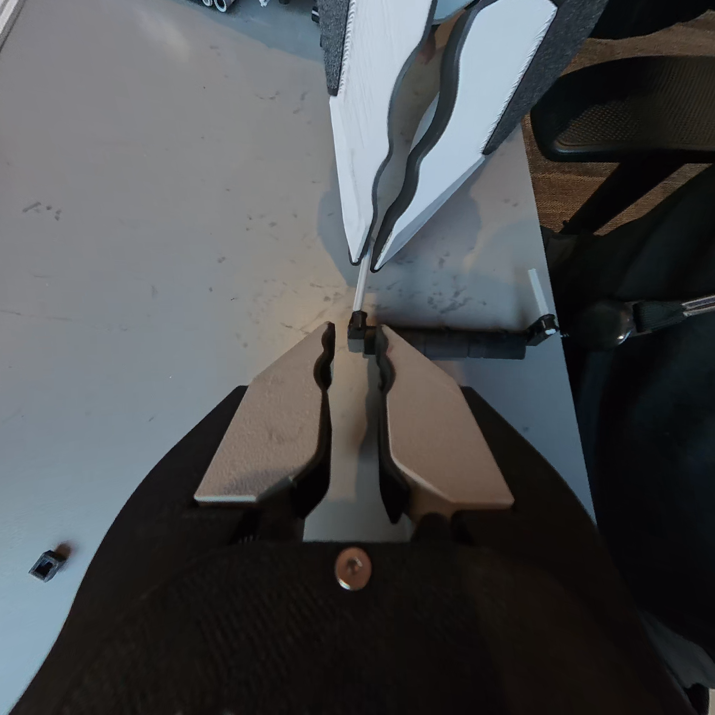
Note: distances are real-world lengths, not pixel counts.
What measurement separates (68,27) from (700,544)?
455 mm

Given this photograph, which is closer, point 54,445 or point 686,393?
point 54,445

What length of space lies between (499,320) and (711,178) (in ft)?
0.50

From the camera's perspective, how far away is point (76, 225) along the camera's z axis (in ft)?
0.51

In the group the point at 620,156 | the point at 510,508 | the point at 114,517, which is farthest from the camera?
the point at 620,156

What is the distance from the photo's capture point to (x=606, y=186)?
1.206 feet

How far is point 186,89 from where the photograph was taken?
0.18 m

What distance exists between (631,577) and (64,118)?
44.1cm

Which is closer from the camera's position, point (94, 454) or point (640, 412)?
point (94, 454)

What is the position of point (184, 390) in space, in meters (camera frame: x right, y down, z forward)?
(-0.083, 0.016, 0.146)

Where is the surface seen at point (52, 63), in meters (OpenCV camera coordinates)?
(-0.173, -0.167, 0.171)

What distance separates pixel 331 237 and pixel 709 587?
0.909ft

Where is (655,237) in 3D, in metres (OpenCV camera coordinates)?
(0.186, -0.075, 0.189)

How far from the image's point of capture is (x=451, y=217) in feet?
0.60

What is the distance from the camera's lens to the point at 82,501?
0.13m

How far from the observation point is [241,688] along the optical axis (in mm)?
39

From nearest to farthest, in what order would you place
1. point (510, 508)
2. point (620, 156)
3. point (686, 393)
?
point (510, 508) → point (686, 393) → point (620, 156)

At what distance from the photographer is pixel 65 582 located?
125 mm

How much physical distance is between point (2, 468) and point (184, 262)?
11.8cm

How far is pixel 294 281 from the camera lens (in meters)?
0.16

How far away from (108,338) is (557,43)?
0.21 m

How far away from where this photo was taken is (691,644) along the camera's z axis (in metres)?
0.23
